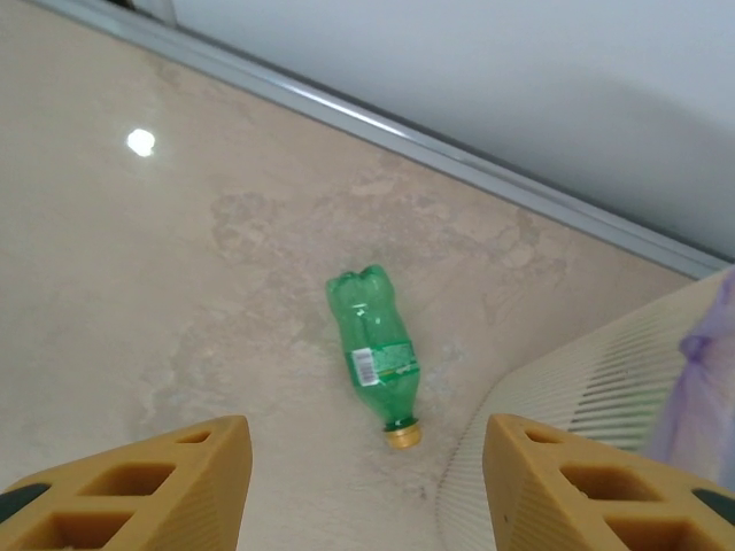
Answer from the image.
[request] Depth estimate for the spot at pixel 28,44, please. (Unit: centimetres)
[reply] 50.0 cm
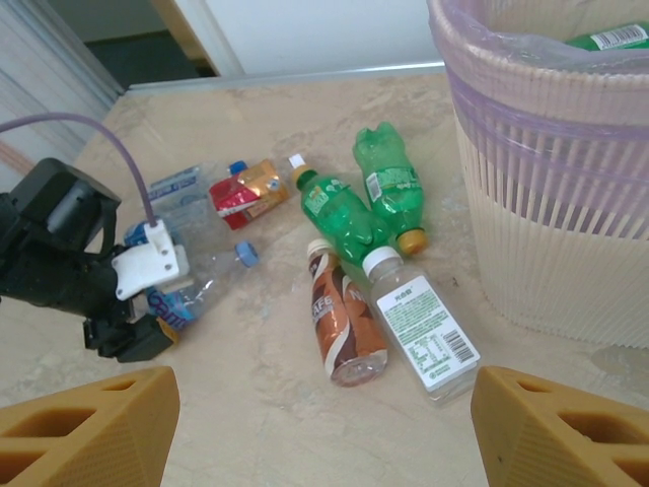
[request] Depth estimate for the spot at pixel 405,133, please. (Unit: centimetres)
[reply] 54.2 cm
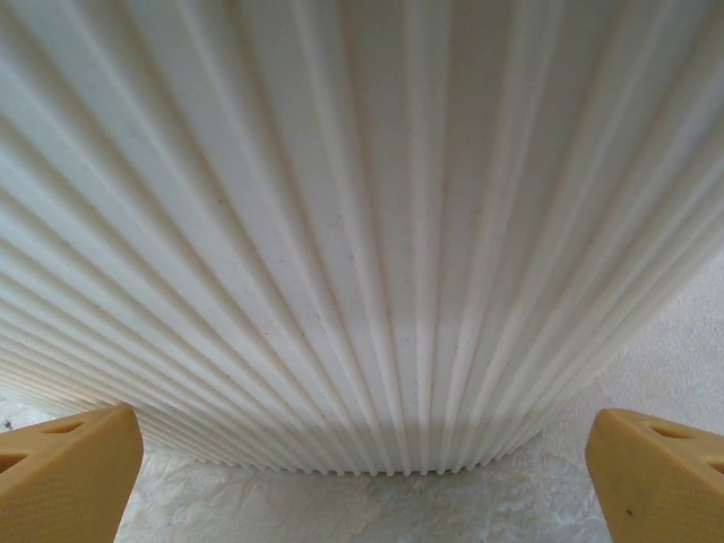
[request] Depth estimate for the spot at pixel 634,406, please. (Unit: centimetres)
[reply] 14.5 cm
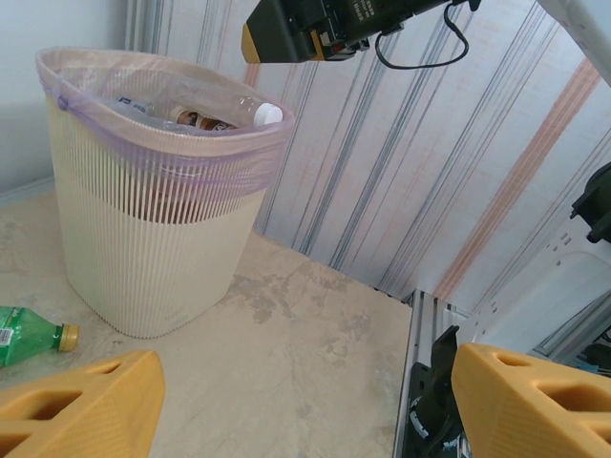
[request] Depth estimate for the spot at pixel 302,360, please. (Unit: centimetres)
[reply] 54.4 cm
